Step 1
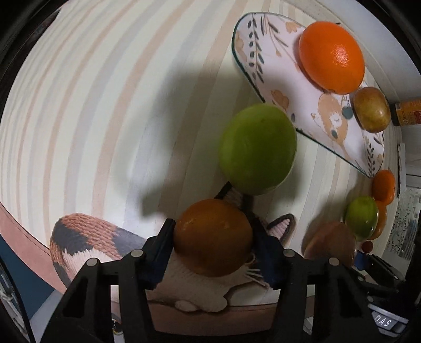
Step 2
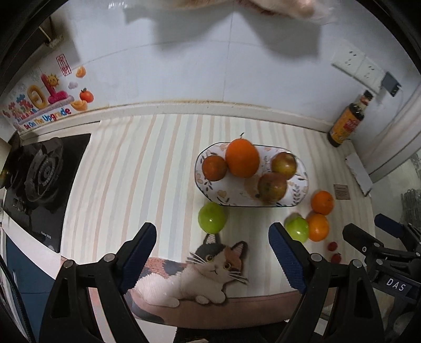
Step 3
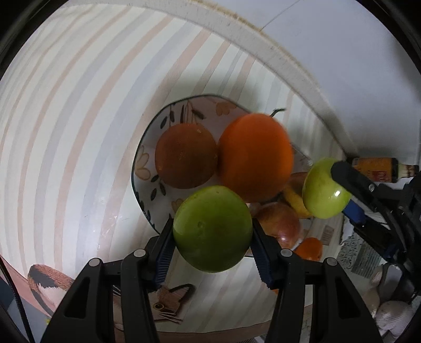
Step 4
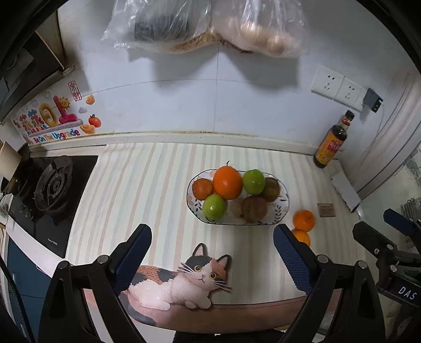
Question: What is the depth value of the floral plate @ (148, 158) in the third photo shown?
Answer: Approximately 137 mm

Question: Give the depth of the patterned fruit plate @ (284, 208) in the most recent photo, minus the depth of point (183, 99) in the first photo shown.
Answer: 280 mm

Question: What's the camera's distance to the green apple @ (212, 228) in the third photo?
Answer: Approximately 81 mm

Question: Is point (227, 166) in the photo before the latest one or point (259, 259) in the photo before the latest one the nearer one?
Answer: Point (259, 259) in the photo before the latest one

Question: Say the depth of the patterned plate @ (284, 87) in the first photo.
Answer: Approximately 127 mm

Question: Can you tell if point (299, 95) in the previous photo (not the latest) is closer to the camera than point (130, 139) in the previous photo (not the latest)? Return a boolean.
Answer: False

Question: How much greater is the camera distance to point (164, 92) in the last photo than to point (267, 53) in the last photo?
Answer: Approximately 177 mm

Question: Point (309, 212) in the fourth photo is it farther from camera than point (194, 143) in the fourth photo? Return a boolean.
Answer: False

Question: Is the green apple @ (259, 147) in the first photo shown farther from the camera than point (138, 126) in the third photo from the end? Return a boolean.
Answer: False

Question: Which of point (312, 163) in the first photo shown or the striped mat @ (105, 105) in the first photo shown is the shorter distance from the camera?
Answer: The striped mat @ (105, 105) in the first photo shown

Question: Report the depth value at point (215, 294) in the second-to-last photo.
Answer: Approximately 200 mm

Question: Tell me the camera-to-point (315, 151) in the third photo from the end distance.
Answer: Approximately 428 mm

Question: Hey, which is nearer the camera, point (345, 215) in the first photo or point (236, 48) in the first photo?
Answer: Point (236, 48) in the first photo

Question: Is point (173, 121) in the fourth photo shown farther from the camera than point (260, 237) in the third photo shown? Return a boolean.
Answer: True

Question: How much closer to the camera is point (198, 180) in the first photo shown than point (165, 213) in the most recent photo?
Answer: 279 mm

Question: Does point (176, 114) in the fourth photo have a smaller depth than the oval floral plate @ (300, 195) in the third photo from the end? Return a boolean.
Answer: False

